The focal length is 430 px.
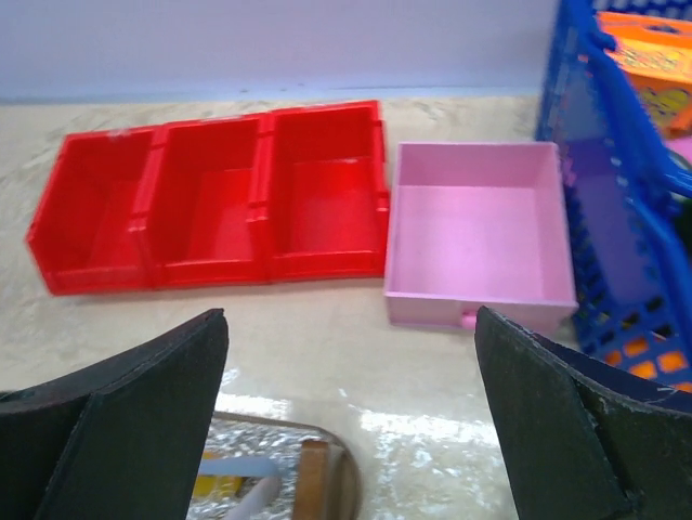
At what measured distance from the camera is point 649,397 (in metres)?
0.071

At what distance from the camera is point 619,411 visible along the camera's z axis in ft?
0.219

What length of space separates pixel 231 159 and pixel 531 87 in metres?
0.387

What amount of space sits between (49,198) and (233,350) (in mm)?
254

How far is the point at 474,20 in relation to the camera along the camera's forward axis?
1.615 ft

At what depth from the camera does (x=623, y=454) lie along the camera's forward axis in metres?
0.066

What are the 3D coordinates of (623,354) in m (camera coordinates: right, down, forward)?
(0.187, 0.064, 0.280)

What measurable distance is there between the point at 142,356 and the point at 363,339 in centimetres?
32.6

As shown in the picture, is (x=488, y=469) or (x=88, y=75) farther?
(x=88, y=75)

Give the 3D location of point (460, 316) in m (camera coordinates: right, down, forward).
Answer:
(0.101, 0.050, 0.373)

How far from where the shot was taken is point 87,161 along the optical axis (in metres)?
0.507

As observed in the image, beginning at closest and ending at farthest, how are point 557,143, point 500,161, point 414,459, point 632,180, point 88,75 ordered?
point 632,180
point 414,459
point 557,143
point 500,161
point 88,75

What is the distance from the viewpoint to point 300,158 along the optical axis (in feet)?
1.680

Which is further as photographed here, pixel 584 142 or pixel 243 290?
pixel 243 290

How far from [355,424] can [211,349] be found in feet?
0.915

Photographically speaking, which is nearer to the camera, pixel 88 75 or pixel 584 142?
pixel 584 142

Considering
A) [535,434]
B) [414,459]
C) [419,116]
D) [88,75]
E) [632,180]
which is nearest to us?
[535,434]

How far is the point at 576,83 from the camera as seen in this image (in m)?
0.333

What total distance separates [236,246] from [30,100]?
47.7 cm

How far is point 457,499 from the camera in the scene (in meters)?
0.339

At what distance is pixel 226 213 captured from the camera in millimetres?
504

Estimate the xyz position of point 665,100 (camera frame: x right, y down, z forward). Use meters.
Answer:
(0.267, -0.134, 0.349)

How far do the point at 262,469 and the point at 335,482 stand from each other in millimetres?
55
